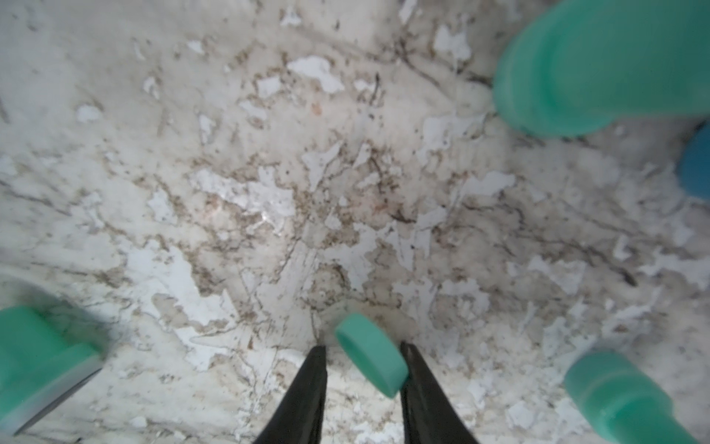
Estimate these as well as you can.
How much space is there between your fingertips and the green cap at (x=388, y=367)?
0.9 inches.
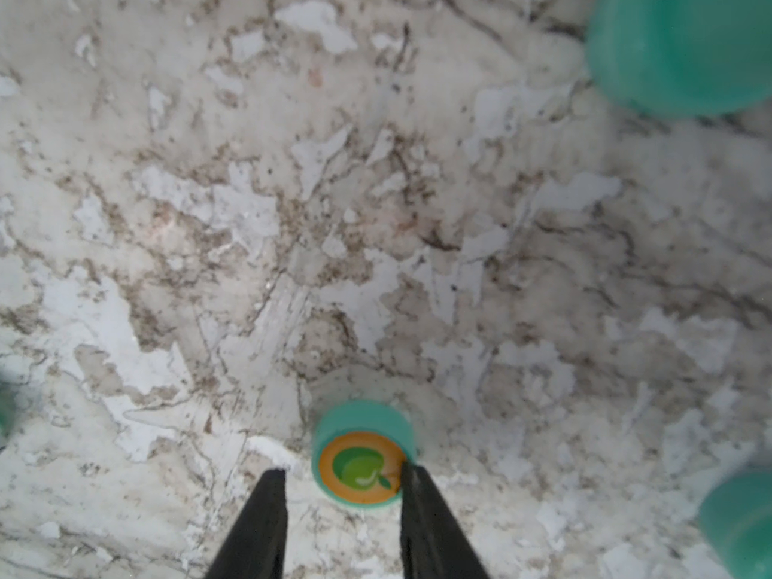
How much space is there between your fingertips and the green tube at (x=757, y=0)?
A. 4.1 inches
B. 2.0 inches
A. 4.1 inches
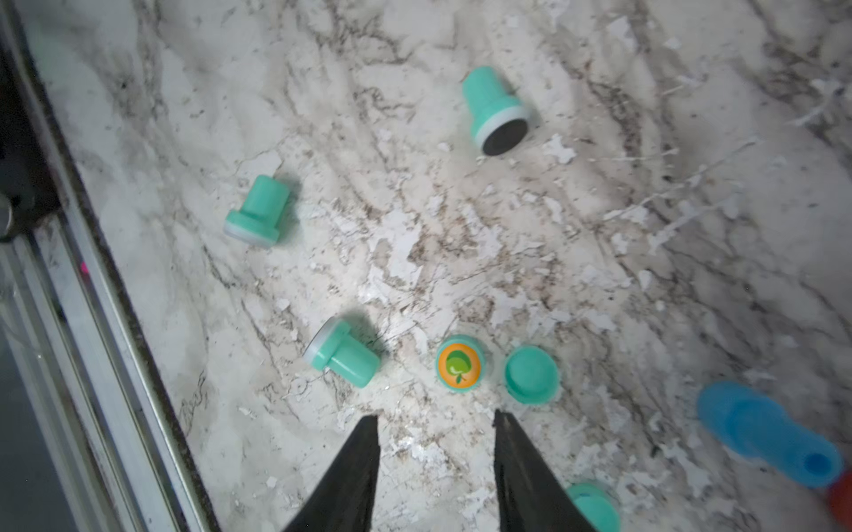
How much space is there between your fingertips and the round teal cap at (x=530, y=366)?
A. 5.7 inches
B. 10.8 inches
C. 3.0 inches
C. 3.0 inches
